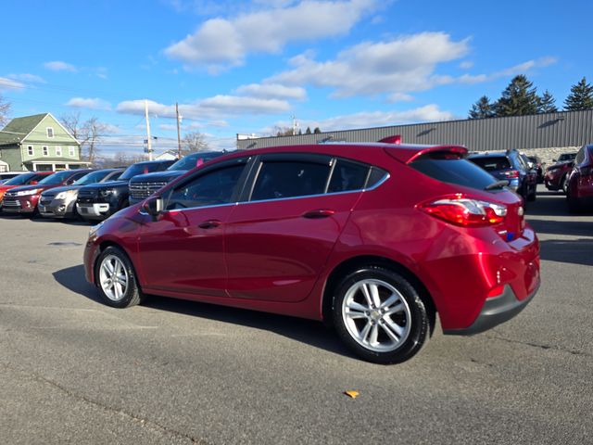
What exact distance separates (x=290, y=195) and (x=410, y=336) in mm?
1483

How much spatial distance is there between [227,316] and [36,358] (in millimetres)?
1750

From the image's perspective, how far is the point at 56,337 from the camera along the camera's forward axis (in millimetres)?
4344

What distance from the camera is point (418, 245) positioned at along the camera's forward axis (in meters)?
3.25

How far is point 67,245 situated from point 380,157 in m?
8.39

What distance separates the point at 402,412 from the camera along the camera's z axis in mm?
2877

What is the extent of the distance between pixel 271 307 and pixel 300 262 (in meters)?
0.56

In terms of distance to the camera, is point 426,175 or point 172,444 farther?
point 426,175

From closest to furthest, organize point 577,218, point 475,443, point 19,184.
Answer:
point 475,443 < point 577,218 < point 19,184

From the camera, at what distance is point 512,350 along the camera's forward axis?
12.2 ft

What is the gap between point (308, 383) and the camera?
328 cm

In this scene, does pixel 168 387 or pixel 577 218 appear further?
pixel 577 218

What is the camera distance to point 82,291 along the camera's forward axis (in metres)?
6.00

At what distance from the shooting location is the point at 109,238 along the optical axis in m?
5.19

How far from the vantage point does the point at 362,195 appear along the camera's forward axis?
3537 millimetres

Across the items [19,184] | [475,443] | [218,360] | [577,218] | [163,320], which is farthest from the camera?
[19,184]

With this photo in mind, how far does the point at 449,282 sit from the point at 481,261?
25cm

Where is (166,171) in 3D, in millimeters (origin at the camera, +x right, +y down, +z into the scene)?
(-3307, -1283, 11766)

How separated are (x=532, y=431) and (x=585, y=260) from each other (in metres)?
5.11

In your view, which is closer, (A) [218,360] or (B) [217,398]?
(B) [217,398]

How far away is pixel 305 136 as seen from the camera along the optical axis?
47.3m

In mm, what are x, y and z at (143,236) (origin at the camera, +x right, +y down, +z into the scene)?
(-1605, 150, 4848)

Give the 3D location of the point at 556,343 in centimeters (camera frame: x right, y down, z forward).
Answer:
(215, 100, 383)
